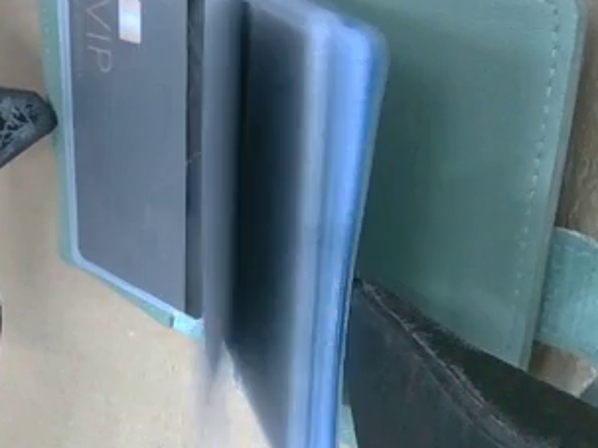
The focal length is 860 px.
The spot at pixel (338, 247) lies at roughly 6.2 in from the camera.
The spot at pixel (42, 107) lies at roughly 9.5 in from the camera.
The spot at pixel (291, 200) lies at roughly 6.6 in from the camera.
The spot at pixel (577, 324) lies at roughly 6.2 in from the camera.
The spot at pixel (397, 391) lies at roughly 4.5 in from the camera.
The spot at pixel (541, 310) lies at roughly 6.4 in from the camera.
